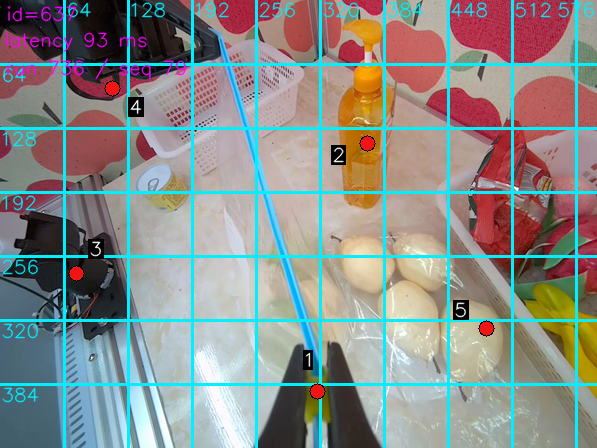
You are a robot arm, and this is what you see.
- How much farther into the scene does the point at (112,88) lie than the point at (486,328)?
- About 30.3 centimeters further away.
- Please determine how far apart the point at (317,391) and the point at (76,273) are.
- Around 50.8 centimeters.
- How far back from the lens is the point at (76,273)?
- 43.6 centimeters, roughly.
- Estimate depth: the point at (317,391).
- About 8.4 centimeters from the camera.
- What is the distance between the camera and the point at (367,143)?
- Around 34.4 centimeters.
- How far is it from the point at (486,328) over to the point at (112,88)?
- Looks like 80.3 centimeters.
